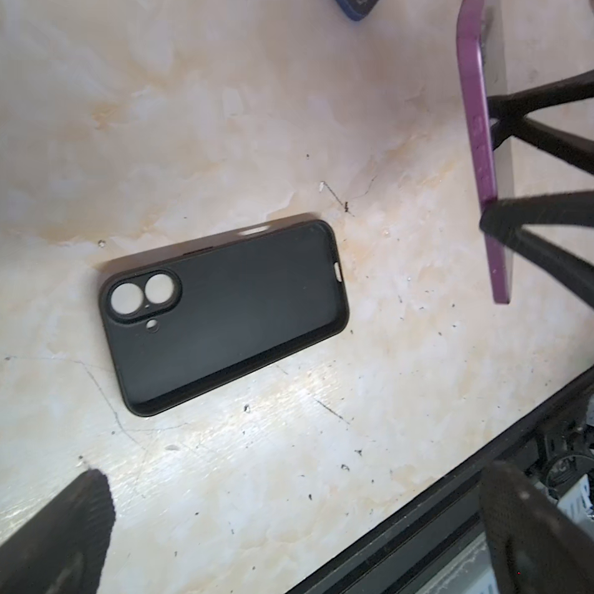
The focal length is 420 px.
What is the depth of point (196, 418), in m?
0.243
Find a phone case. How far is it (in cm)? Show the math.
Pixel: (222, 314)
Edge pixels: (107, 344), (344, 282)
Apparent size = √((344 - 107)² + (344 - 282)²) = 245 px
True size ≈ 15.2 cm
Distance = focal length · true size / apparent size = 420 · 15.2 / 245 = 26.1 cm
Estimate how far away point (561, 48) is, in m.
0.431
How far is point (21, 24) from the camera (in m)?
0.203
